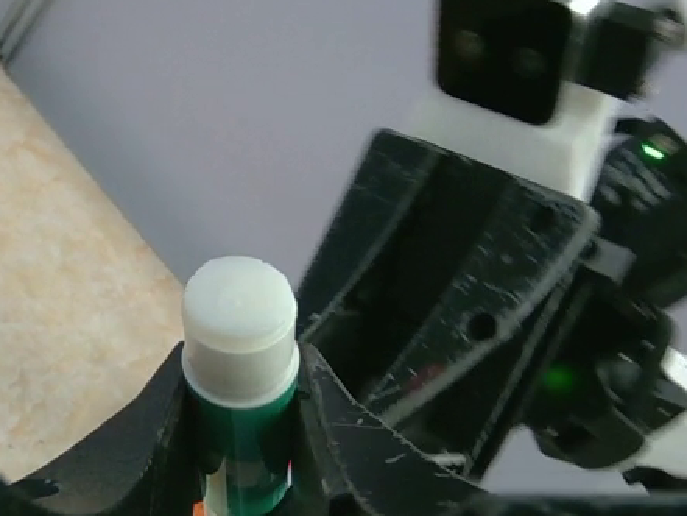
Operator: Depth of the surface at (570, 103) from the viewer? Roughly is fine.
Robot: Roughly 20 cm.
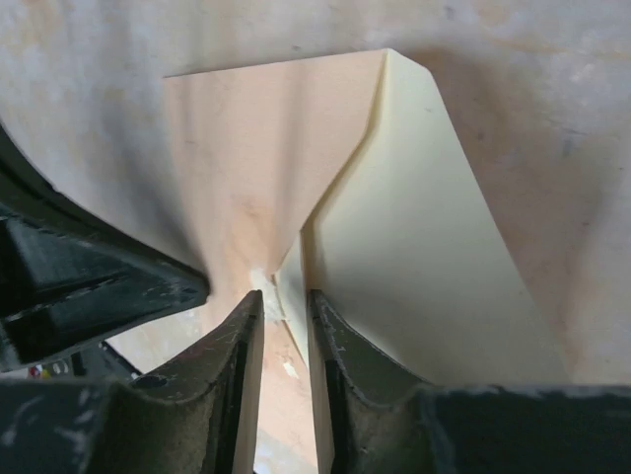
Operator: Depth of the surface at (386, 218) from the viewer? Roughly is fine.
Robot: Roughly 13 cm.
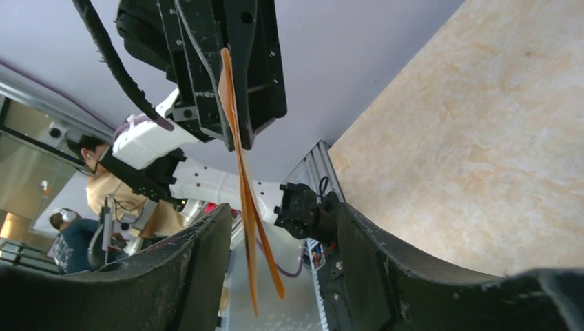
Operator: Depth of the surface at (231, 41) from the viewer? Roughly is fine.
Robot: Roughly 16 cm.
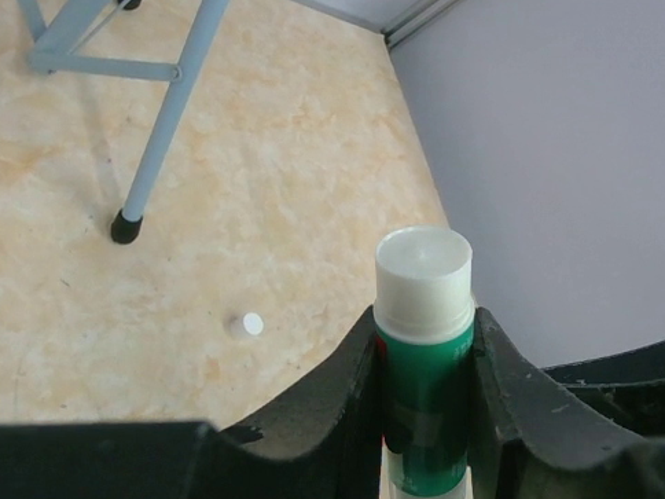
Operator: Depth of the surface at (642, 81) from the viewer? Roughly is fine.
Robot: Roughly 70 cm.
